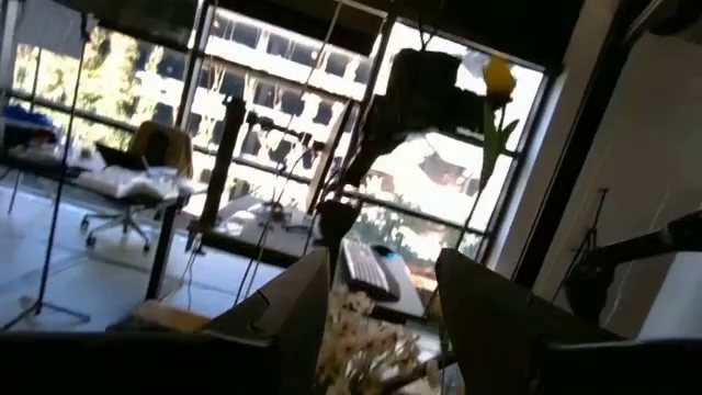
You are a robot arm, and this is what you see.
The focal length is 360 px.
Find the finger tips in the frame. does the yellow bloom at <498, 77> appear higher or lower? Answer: higher
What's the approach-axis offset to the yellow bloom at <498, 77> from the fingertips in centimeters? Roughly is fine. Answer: 34 centimeters
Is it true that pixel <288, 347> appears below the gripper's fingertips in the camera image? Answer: yes
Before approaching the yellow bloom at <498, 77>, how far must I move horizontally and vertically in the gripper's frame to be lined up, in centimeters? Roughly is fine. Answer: right: 16 centimeters; up: 5 centimeters
